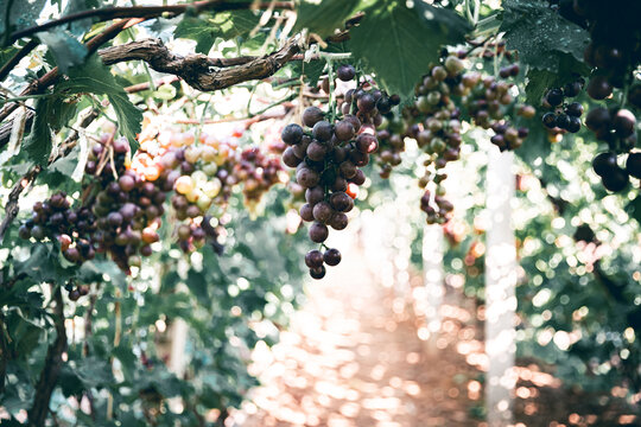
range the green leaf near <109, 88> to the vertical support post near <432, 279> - 312.1 centimeters.
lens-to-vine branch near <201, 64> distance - 69.4 centimeters.
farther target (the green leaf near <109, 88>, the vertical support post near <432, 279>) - The vertical support post.
